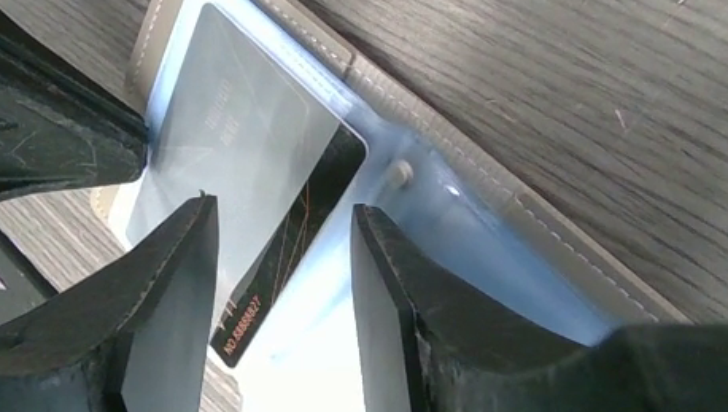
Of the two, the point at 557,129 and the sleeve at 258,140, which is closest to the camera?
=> the point at 557,129
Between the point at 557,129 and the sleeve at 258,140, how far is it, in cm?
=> 7 centimeters
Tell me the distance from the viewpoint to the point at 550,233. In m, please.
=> 0.14 meters
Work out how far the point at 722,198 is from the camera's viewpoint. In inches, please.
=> 5 inches
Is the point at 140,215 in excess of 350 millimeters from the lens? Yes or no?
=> no
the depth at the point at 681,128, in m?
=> 0.12 meters
